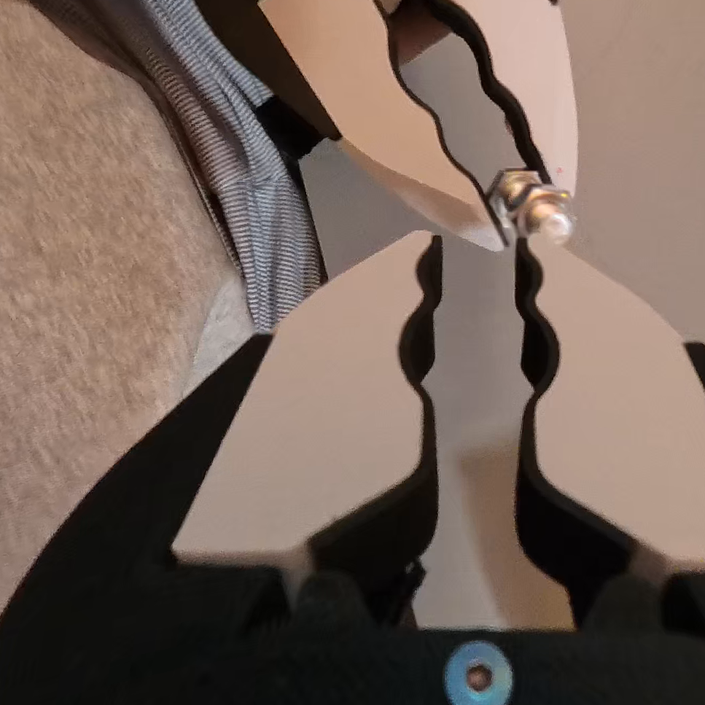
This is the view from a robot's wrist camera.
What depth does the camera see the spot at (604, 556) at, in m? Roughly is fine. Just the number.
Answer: 0.07
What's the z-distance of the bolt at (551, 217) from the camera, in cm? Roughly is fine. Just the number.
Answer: 15
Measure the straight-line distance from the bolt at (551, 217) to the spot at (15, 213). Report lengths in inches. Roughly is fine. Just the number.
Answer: 9
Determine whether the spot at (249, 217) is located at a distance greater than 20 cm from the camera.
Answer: yes
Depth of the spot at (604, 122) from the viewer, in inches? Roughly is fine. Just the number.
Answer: 10
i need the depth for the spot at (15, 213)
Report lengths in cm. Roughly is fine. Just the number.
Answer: 28
